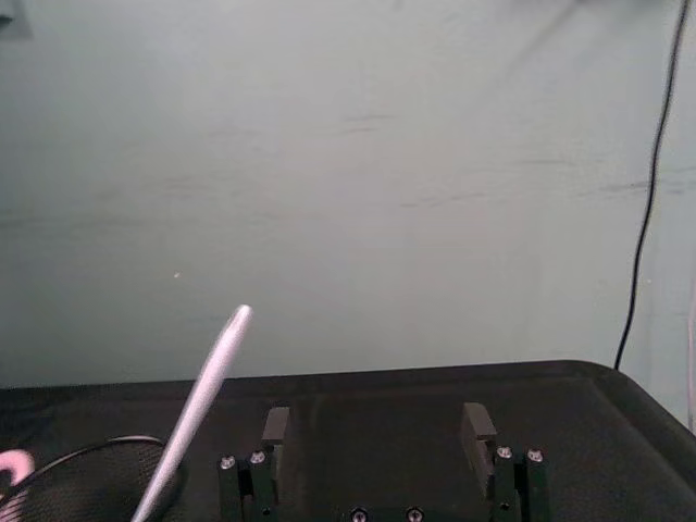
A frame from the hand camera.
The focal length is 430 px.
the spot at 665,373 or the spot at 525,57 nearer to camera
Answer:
spot at 525,57
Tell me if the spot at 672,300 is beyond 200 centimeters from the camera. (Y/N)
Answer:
N
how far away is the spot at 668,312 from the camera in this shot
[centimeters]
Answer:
79.3
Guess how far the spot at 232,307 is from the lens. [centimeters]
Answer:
80.1
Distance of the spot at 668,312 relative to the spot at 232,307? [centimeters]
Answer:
81.6
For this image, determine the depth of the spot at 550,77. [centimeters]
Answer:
67.6
